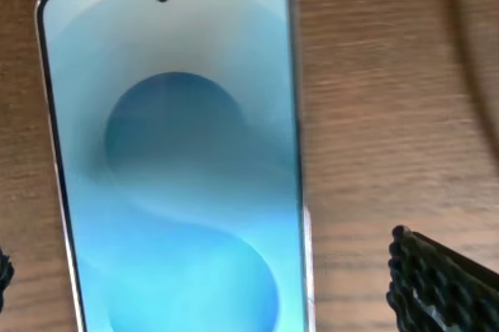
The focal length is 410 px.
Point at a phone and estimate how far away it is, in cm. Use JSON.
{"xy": [169, 60], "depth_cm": 11.3}
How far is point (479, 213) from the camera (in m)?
0.129
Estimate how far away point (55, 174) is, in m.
0.125
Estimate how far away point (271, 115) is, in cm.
11.6
